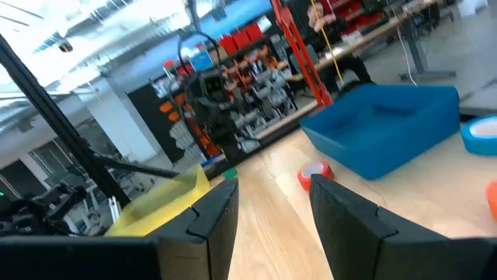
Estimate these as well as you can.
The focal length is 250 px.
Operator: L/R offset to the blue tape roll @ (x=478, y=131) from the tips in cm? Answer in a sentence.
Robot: The sideways correction needed to align the end effector with the blue tape roll @ (x=478, y=131) is 29.4 centimetres right.
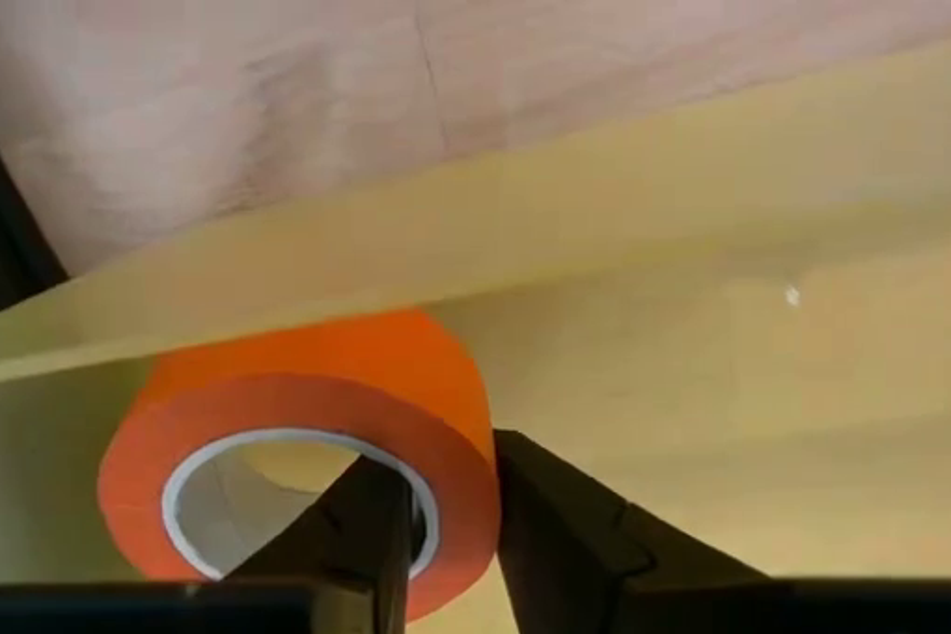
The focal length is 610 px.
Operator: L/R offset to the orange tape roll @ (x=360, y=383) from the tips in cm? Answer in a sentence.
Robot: The sideways correction needed to align the end effector with the orange tape roll @ (x=360, y=383) is 1.4 centimetres left.
